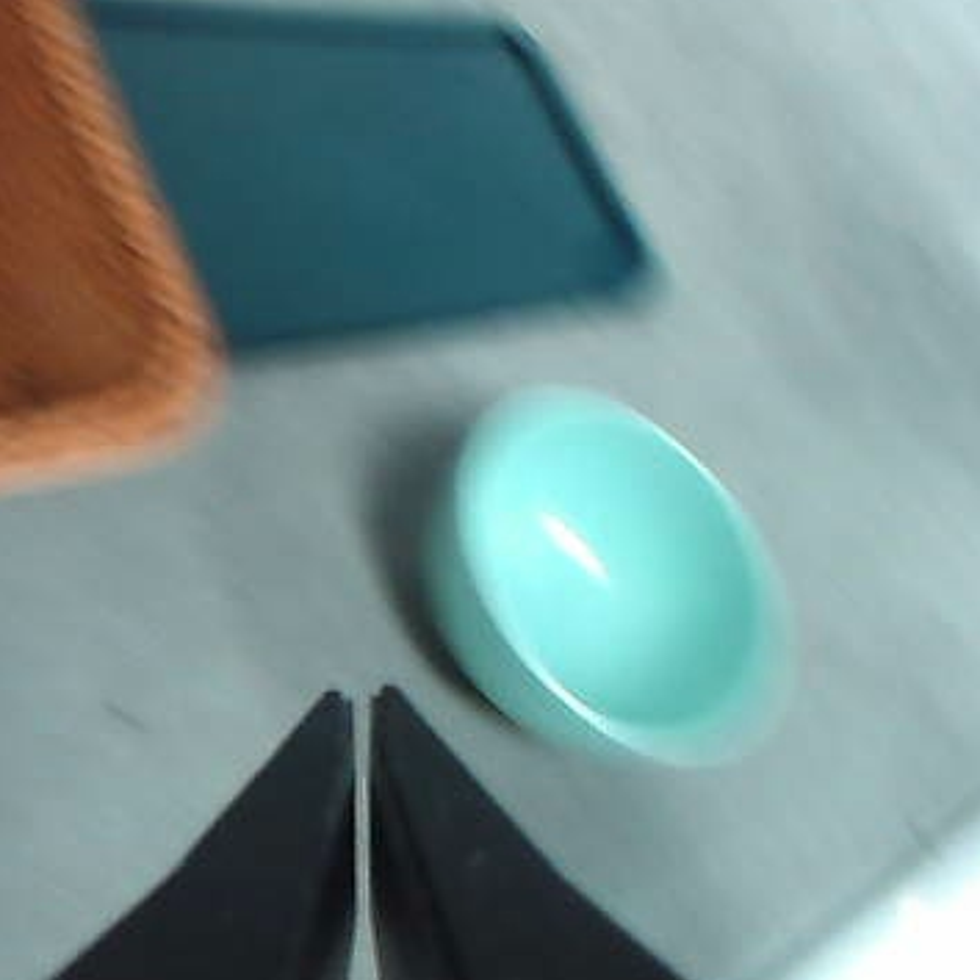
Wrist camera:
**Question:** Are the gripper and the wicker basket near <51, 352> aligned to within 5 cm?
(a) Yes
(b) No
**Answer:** b

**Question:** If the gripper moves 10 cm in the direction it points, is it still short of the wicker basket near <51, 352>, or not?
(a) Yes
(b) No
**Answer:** a

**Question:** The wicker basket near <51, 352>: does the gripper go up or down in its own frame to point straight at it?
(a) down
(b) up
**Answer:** a

